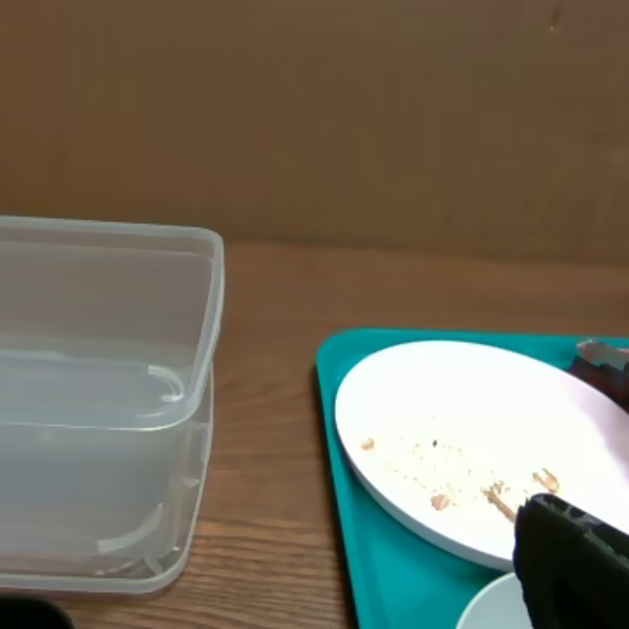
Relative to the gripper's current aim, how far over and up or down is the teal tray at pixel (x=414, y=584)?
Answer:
3.1 in right, 6.3 in down
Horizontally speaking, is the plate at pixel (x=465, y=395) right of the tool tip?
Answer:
yes
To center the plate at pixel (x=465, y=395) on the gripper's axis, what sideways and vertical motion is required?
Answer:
5.8 in right, 5.7 in down
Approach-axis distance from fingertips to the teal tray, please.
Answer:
around 4.5 in
